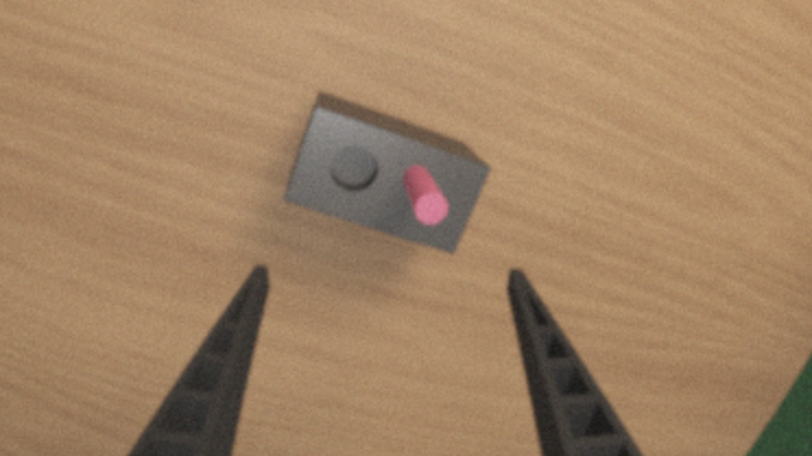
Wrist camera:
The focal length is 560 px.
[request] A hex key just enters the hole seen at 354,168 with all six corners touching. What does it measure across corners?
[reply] 1.8 centimeters
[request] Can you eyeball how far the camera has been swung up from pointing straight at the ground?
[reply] 22°
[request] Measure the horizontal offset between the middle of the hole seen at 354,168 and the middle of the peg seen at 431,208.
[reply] 2.4 centimeters
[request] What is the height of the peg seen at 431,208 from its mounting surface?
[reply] 3.5 centimeters
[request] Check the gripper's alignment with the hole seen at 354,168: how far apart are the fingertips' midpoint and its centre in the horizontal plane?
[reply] 1.5 centimeters
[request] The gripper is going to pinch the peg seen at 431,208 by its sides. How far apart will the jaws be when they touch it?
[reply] 1.0 centimeters
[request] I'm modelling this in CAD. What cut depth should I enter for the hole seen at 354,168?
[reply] 1.0 centimeters
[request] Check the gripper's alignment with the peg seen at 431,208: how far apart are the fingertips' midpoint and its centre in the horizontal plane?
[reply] 1.9 centimeters
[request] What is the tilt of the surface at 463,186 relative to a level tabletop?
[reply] 0°
